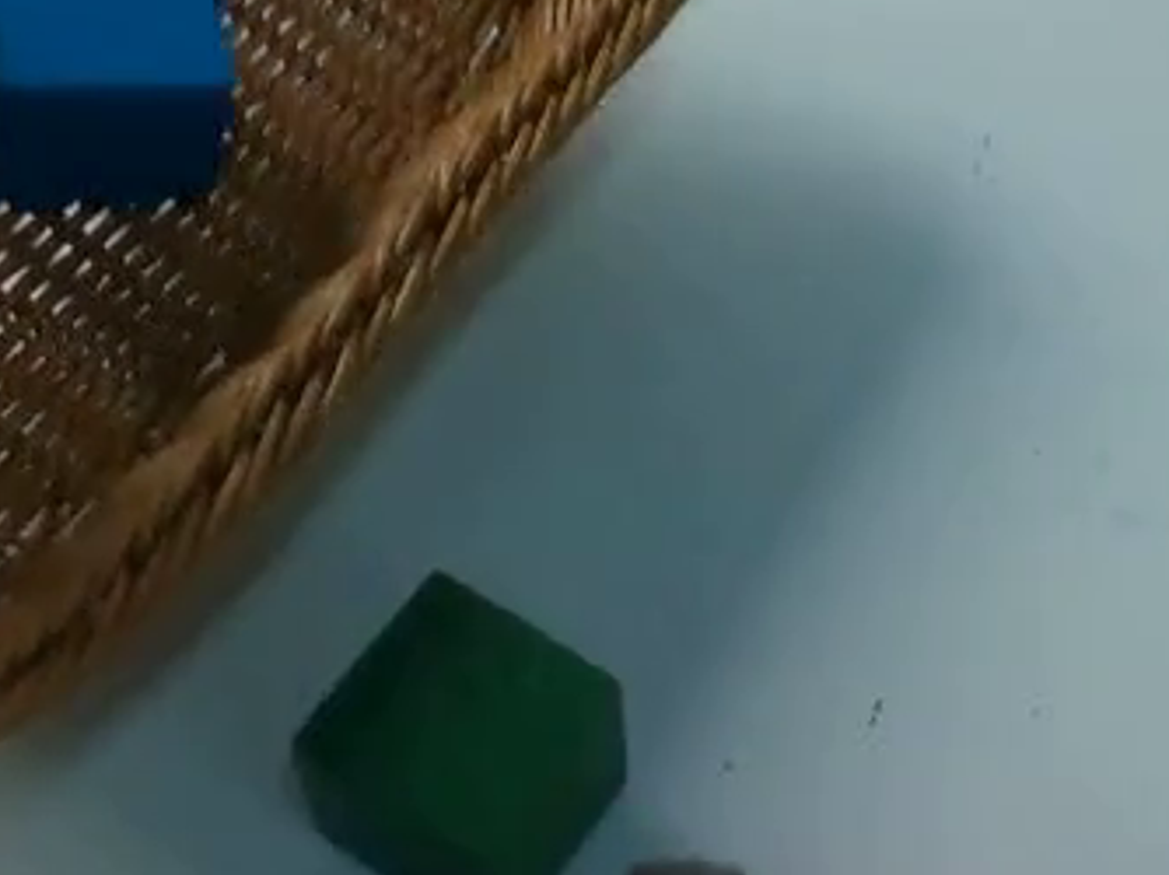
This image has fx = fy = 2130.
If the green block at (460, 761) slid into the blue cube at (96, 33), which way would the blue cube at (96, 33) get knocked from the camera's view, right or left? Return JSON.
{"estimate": "left"}

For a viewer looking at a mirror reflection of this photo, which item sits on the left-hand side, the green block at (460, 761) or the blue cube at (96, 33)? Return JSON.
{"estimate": "the green block"}

